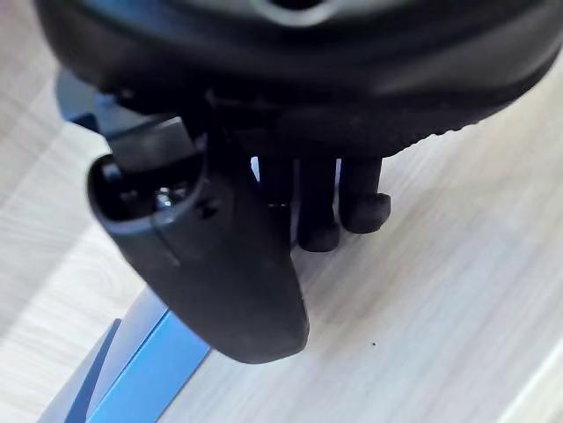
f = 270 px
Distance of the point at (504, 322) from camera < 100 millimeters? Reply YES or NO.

YES.

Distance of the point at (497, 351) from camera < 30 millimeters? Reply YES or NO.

NO.

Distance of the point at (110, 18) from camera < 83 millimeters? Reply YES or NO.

YES.

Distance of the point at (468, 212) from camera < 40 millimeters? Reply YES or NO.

NO.

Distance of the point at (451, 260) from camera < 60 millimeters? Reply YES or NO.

NO.

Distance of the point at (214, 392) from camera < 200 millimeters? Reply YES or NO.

YES.

